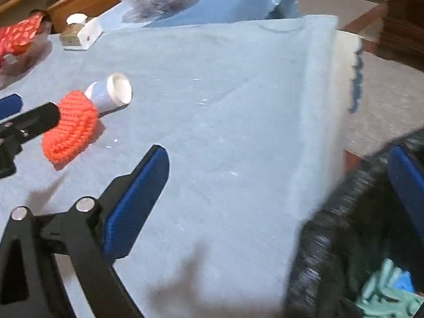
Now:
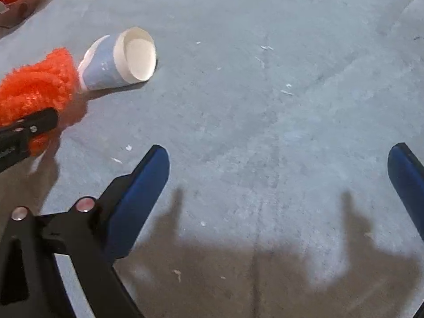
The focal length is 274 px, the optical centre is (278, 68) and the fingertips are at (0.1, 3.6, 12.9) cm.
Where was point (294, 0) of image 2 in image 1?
[221, 45]
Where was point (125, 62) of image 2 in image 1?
[115, 92]
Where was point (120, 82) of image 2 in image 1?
[112, 105]
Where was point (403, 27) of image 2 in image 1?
[286, 54]
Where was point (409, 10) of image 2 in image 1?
[294, 41]
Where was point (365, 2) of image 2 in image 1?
[268, 40]
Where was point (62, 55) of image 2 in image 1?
[79, 96]
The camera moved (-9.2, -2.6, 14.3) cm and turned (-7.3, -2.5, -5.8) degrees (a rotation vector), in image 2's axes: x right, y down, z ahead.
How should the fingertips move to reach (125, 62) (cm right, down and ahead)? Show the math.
Same point in image 1: (115, 92)
Lens distortion: too large to triangulate
Depth ≈ 20.9 cm
Right of the camera ≈ -13.1 cm
Down from the camera ≈ -0.5 cm
Offset = (right, down, depth) - fingertips = (-13.1, -0.5, 20.9) - (0.1, 3.6, 12.9) = (-13.2, -4.1, 8.0) cm
Would closing now pinch that exact spot? no
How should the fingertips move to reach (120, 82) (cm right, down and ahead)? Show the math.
Same point in image 1: (112, 105)
Lens distortion: too large to triangulate
Depth ≈ 21.7 cm
Right of the camera ≈ -14.2 cm
Down from the camera ≈ 1.3 cm
Offset = (right, down, depth) - fingertips = (-14.2, 1.3, 21.7) - (0.1, 3.6, 12.9) = (-14.3, -2.3, 8.8) cm
Would closing now pinch that exact spot? no
